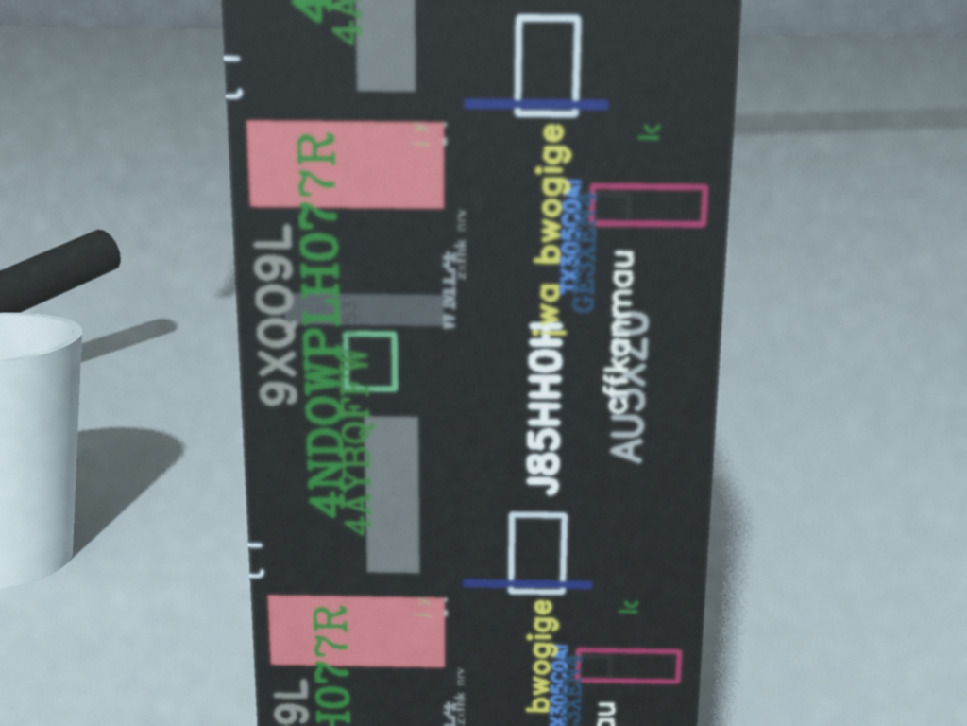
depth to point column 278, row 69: 5.6 inches
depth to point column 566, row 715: 6.5 inches
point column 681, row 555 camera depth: 6.2 inches
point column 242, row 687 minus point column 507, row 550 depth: 9.1 inches
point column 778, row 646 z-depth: 16.3 inches
